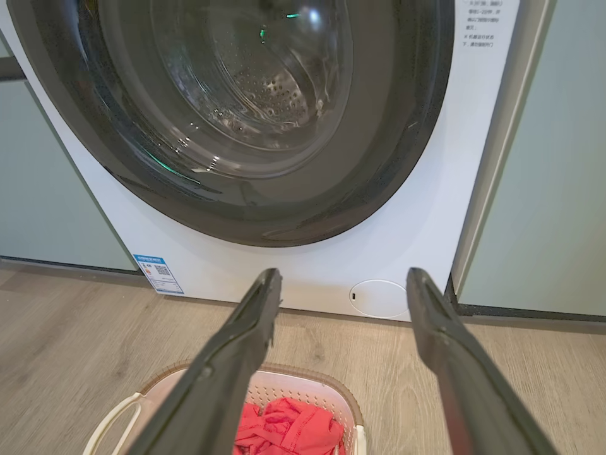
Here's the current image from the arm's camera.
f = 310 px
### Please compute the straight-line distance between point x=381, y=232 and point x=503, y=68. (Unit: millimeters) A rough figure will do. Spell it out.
two hundred fifty-two millimetres

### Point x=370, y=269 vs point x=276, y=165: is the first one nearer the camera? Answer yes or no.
no

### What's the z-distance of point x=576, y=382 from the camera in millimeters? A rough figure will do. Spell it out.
four hundred seventy-eight millimetres

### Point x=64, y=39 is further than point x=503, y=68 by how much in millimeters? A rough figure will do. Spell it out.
eighty-three millimetres

